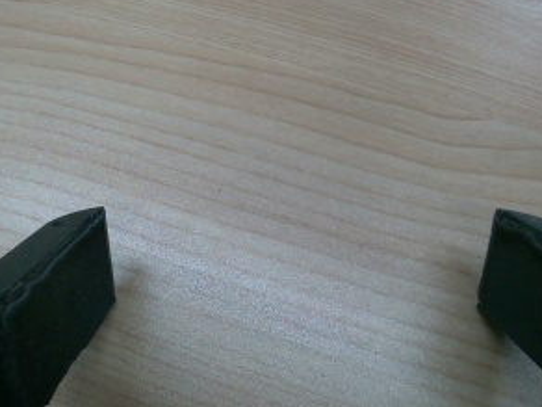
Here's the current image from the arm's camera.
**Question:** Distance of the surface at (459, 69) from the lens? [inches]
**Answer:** 5.2

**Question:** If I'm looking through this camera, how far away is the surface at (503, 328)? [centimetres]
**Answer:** 8.2

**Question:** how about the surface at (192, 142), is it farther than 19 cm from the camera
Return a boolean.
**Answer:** false

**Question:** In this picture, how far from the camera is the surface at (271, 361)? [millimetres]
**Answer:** 94

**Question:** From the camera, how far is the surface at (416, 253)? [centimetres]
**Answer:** 10.5

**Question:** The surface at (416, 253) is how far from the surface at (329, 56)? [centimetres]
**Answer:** 7.0

